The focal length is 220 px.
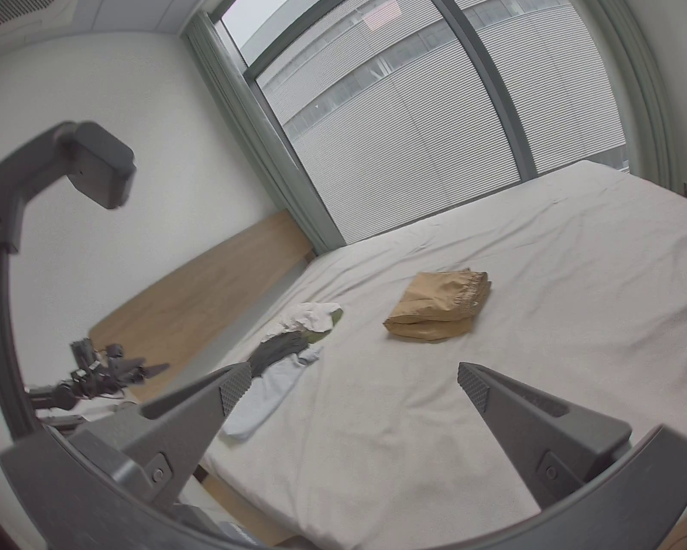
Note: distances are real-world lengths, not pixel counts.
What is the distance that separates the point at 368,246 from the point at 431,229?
41.8 cm

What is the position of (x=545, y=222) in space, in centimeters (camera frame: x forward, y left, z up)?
(58.2, -70.2, 17.0)

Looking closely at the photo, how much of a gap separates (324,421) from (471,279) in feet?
1.65

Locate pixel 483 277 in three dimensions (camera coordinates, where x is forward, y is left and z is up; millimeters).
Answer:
(509, -357, -11)

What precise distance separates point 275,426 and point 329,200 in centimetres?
150.8

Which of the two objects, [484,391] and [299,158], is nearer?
[484,391]

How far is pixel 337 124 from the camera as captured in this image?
52.32 inches

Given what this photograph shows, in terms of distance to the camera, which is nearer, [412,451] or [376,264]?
[412,451]

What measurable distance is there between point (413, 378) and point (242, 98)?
192.4cm

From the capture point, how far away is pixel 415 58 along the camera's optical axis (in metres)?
0.92

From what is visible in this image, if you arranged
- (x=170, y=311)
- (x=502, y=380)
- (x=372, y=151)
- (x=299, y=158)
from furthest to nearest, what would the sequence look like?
1. (x=299, y=158)
2. (x=372, y=151)
3. (x=170, y=311)
4. (x=502, y=380)

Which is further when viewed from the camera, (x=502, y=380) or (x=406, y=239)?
(x=406, y=239)

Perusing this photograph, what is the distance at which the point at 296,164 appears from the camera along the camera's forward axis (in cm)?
150.5

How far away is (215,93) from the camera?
4.308 ft

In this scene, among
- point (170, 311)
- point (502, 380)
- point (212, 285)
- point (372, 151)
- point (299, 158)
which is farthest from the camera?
point (299, 158)

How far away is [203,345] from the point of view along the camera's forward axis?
0.98 meters

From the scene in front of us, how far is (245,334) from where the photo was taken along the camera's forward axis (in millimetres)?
1193

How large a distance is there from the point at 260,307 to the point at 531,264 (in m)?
1.35

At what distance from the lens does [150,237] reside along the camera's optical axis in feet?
3.07

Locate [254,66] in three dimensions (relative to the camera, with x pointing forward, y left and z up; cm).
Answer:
(121.6, 71.5, 158.1)

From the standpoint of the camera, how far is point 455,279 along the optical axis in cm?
59.8

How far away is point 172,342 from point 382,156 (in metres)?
1.59

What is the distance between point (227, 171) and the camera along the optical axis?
140.2cm
